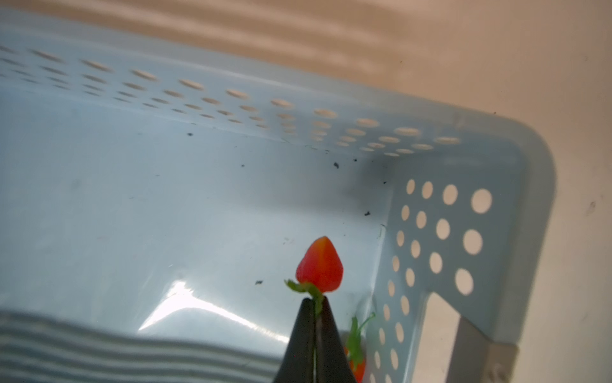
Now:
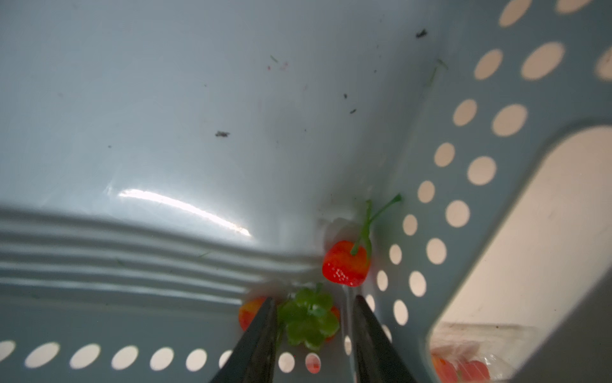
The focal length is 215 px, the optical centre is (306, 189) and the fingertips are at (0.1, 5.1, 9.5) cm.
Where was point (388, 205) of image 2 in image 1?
[371, 319]
